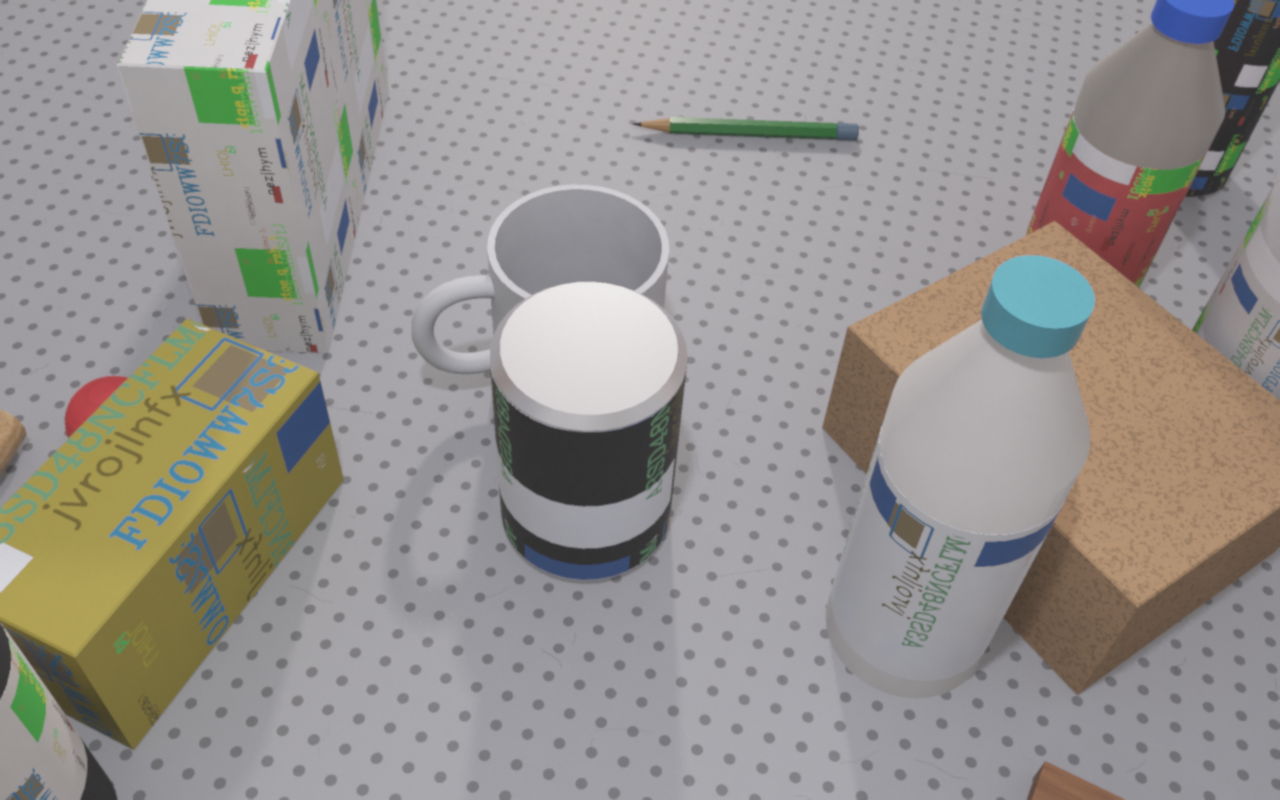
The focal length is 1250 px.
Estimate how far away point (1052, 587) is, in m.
0.488
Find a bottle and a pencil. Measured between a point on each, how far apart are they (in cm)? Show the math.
Bottle: at (1138, 137), depth: about 55.2 cm
Pencil: at (754, 128), depth: about 71.5 cm
Offset in the image plane: about 15.9 cm
Depth offset = 71.5 - 55.2 = 16.3 cm
Total distance = sqrt(offset in the image plane^2 + depth offset^2) = sqrt(15.9^2 + 16.3^2) = 22.8 cm
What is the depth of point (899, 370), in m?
0.517
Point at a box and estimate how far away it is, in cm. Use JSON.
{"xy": [260, 152], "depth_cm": 50.8}
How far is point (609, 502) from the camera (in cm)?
48.2
